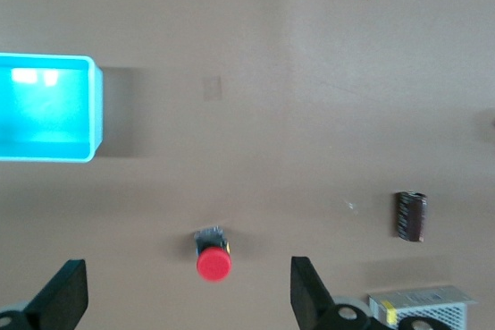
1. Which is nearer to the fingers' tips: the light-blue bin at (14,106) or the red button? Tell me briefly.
The red button.
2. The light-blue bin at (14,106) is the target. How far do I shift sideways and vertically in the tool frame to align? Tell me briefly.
Shift 22.9 cm left and 7.4 cm up.
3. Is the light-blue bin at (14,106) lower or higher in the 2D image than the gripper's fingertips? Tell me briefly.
The light-blue bin at (14,106) is higher in the 2D image.
